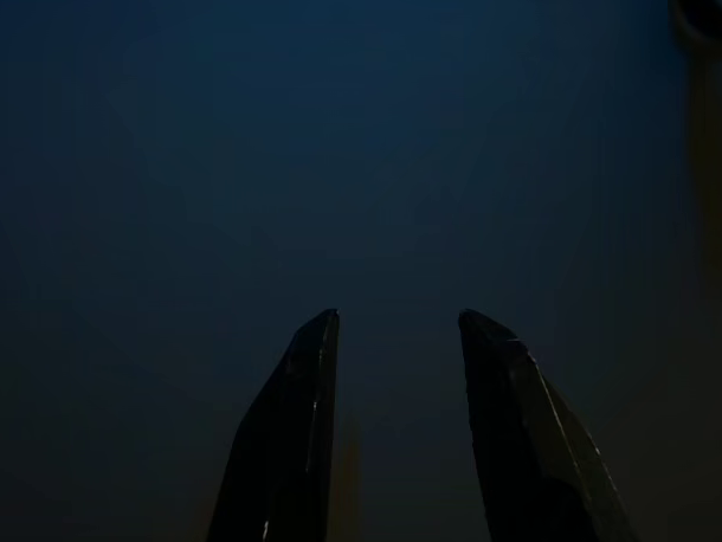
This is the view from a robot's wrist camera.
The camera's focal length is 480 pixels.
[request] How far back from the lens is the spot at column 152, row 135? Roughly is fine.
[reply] 158 millimeters
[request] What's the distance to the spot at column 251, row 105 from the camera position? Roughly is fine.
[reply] 163 millimeters
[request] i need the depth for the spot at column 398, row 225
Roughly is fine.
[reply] 183 millimeters
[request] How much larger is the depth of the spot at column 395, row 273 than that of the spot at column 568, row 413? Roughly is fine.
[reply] 112 millimeters
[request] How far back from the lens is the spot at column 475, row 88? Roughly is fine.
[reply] 177 millimeters
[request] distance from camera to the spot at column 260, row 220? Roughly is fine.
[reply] 172 millimeters
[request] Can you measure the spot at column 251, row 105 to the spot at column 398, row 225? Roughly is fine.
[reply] 68 millimeters
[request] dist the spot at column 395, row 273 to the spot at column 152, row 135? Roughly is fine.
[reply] 100 millimeters
